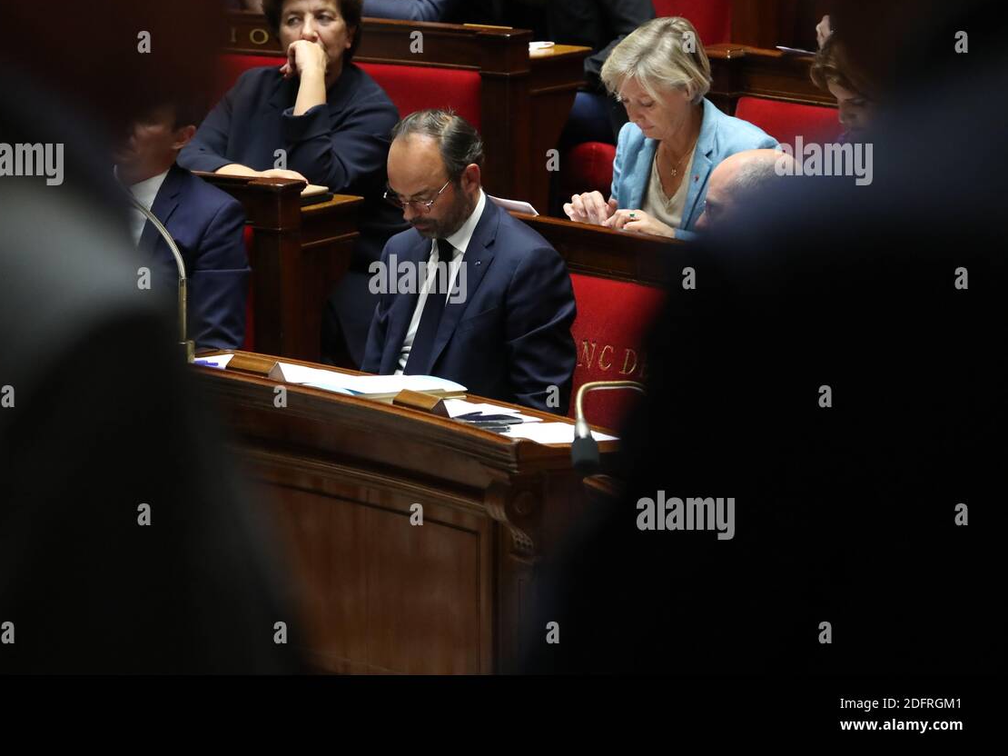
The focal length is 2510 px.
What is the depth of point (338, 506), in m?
4.592
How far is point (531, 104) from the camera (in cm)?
603.3
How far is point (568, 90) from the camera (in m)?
6.200
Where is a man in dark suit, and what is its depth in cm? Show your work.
Pixel: (468, 279)
Endpoints: (406, 118), (517, 402)
Size in the image = sqrt((517 - 406)**2 + (402 - 118)**2) = 305 px
Actual size ~ 60.0 cm
Depth = focal length * actual size / size in the image = 2510 * 60.0 / 305 = 493.8 cm
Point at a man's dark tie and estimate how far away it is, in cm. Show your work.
Pixel: (429, 316)
Endpoints: (414, 374), (449, 243)
Size in the image = sqrt((449 - 414)**2 + (374 - 243)**2) = 136 px
Actual size ~ 26.7 cm
Depth = focal length * actual size / size in the image = 2510 * 26.7 / 136 = 492.8 cm
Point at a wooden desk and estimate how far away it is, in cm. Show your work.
Pixel: (375, 538)
Endpoints: (194, 392), (535, 622)
Size in the image = sqrt((535 - 194)**2 + (622 - 392)**2) = 411 px
Actual size ~ 73.3 cm
Depth = focal length * actual size / size in the image = 2510 * 73.3 / 411 = 447.6 cm
